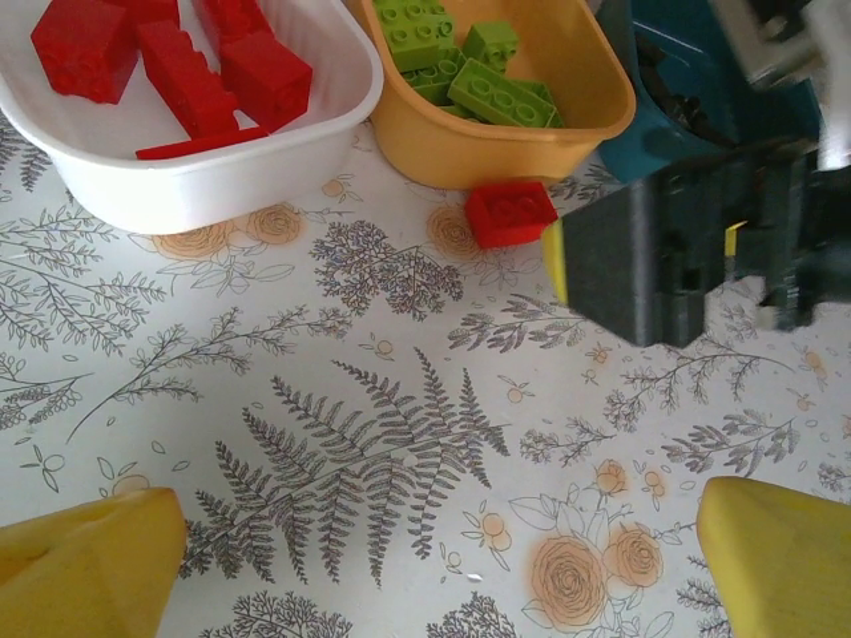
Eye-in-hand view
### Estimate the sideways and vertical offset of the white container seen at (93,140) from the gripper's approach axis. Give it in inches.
Left 6.9 in, then up 1.6 in

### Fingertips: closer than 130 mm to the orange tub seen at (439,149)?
Nope

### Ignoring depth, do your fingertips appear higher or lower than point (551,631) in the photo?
Higher

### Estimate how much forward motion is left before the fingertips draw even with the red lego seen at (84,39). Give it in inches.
8.6 in

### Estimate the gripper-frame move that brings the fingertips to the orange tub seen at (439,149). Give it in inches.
Right 0.1 in, then up 1.3 in, then forward 8.9 in

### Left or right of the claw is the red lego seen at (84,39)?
Left

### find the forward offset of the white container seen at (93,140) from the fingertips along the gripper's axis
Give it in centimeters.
20.8 cm

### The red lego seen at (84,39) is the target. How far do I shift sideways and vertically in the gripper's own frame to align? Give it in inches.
Left 6.8 in, then up 3.4 in

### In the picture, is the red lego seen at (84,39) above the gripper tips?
Yep

